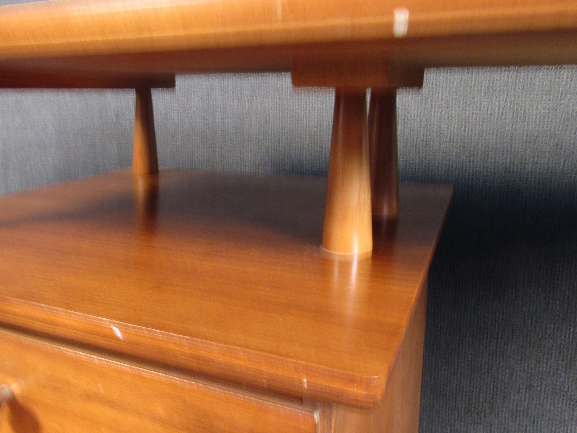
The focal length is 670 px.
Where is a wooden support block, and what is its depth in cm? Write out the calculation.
Pixel: (349, 179)
Edges: (347, 258), (350, 88)
Size in pixels = sqrt((350 - 347)**2 + (258 - 88)**2) = 170 px
True size ~ 12.2 cm
Distance from the camera = focal length * true size / size in pixels = 670 * 12.2 / 170 = 48.1 cm
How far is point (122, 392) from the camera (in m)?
0.424
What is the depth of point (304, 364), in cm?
35.3
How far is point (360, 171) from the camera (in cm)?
48.2
